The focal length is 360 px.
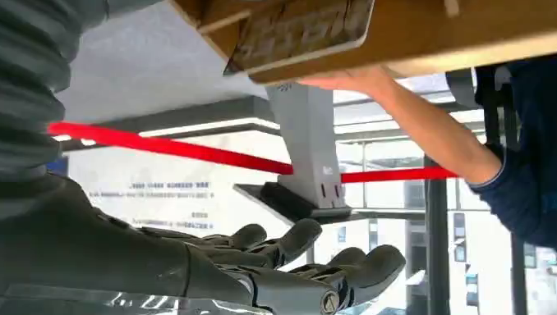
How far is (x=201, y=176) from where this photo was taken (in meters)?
3.33

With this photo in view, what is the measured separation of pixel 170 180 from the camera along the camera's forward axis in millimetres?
3517

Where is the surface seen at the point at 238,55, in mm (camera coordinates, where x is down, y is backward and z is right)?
(-37, -131, -14)

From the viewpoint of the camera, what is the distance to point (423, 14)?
133mm

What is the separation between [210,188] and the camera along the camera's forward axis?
327.2cm

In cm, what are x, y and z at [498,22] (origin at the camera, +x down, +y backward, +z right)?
(-4.7, -11.9, 7.7)

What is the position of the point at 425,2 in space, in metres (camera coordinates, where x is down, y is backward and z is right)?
(-0.060, -0.133, 0.057)

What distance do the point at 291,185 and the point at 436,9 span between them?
1150 millimetres

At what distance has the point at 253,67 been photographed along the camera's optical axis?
0.12 metres

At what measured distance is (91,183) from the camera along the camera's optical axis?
408.2 centimetres

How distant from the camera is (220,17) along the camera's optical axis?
0.499ft

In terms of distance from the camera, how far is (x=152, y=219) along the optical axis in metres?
3.60

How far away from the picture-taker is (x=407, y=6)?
0.449 feet
